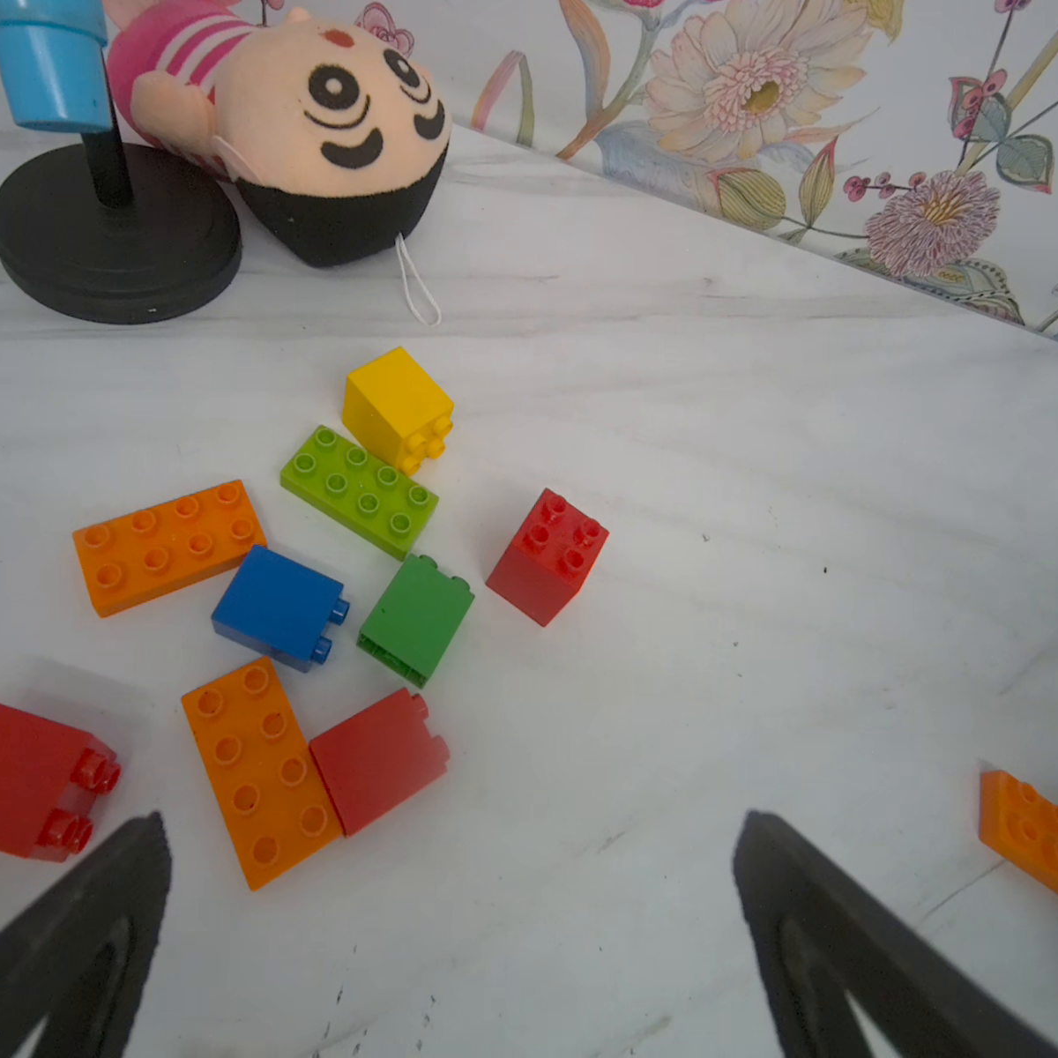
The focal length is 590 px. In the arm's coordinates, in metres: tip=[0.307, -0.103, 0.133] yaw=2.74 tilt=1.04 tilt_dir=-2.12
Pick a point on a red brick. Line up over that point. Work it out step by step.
Red brick: pixel (381, 772)
Spot straight below the gripper: (366, 880)
Gap right in the picture ~ 0.002 m
Gap up in the picture ~ 0.029 m
Picture right, in the arm's axes = (cos(yaw), sin(yaw)) = (cos(2.74), sin(2.74)) = (-0.920, 0.391)
Picture up, in the arm's axes = (-sin(yaw), cos(yaw)) = (-0.391, -0.920)
Move = gap right * picture right + gap up * picture up = 0.002 * (-0.920, 0.391) + 0.029 * (-0.391, -0.920) = (-0.013, -0.026) m
New position = tip + move = (0.307, -0.103) + (-0.013, -0.026) = (0.294, -0.129) m
Distance to move = sqrt((-0.013)**2 + (-0.026)**2) = 0.029 m
Already lined up (within 0.02 m)? 0.029 >= 0.02, so no
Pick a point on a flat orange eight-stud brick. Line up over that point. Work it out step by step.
Flat orange eight-stud brick: pixel (256, 768)
Spot straight below the gripper: (366, 880)
Gap right in the picture ~ -0.040 m
Gap up in the picture ~ 0.030 m
Picture right, in the arm's axes = (cos(yaw), sin(yaw)) = (cos(2.74), sin(2.74)) = (-0.920, 0.391)
Picture up, in the arm's axes = (-sin(yaw), cos(yaw)) = (-0.391, -0.920)
Move = gap right * picture right + gap up * picture up = -0.040 * (-0.920, 0.391) + 0.030 * (-0.391, -0.920) = (0.025, -0.043) m
New position = tip + move = (0.307, -0.103) + (0.025, -0.043) = (0.332, -0.146) m
Distance to move = sqrt(0.025**2 + (-0.043)**2) = 0.050 m
Already lined up (within 0.02 m)? 0.050 >= 0.02, so no
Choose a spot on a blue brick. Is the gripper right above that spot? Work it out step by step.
Blue brick: pixel (281, 606)
Spot straight below the gripper: (366, 880)
Gap right in the picture ~ -0.039 m
Gap up in the picture ~ 0.081 m
Picture right, in the arm's axes = (cos(yaw), sin(yaw)) = (cos(2.74), sin(2.74)) = (-0.920, 0.391)
Picture up, in the arm's axes = (-sin(yaw), cos(yaw)) = (-0.391, -0.920)
Move = gap right * picture right + gap up * picture up = -0.039 * (-0.920, 0.391) + 0.081 * (-0.391, -0.920) = (0.004, -0.090) m
New position = tip + move = (0.307, -0.103) + (0.004, -0.090) = (0.311, -0.193) m
Distance to move = sqrt(0.004**2 + (-0.090)**2) = 0.090 m
Lined up (within 0.02 m)? 0.090 >= 0.02, so no
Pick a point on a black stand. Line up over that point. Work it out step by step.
Black stand: pixel (115, 239)
Spot straight below the gripper: (366, 880)
Gap right in the picture ~ -0.139 m
Gap up in the picture ~ 0.245 m
Picture right, in the arm's axes = (cos(yaw), sin(yaw)) = (cos(2.74), sin(2.74)) = (-0.920, 0.391)
Picture up, in the arm's axes = (-sin(yaw), cos(yaw)) = (-0.391, -0.920)
Move = gap right * picture right + gap up * picture up = -0.139 * (-0.920, 0.391) + 0.245 * (-0.391, -0.920) = (0.032, -0.280) m
New position = tip + move = (0.307, -0.103) + (0.032, -0.280) = (0.339, -0.383) m
Distance to move = sqrt(0.032**2 + (-0.280)**2) = 0.282 m
Already lined up (within 0.02 m)? 0.282 >= 0.02, so no
